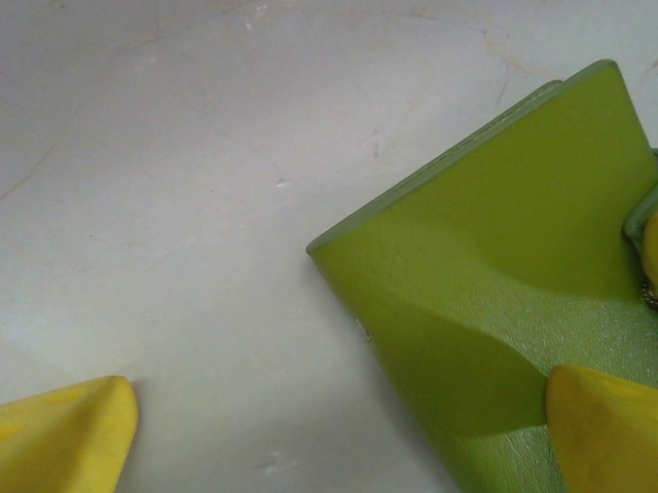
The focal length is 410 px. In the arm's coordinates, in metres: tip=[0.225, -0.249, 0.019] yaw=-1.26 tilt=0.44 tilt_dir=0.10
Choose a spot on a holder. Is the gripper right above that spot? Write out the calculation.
Holder: pixel (494, 276)
Going straight down, the gripper lands at: (333, 386)
Offset right in the image ~ 0.033 m
Offset up in the image ~ 0.027 m
Image right, in the arm's axes = (cos(yaw), sin(yaw)) = (cos(-1.26), sin(-1.26)) = (0.306, -0.952)
Image up, in the arm's axes = (-sin(yaw), cos(yaw)) = (0.952, 0.306)
Move = offset right * image right + offset up * image up = 0.033 * (0.306, -0.952) + 0.027 * (0.952, 0.306) = (0.036, -0.023) m
Target = tip + move = (0.225, -0.249) + (0.036, -0.023) = (0.261, -0.272) m
Distance to move = sqrt(0.036**2 + (-0.023)**2) = 0.043 m
Lined up (within 0.02 m)? 0.043 >= 0.02, so no
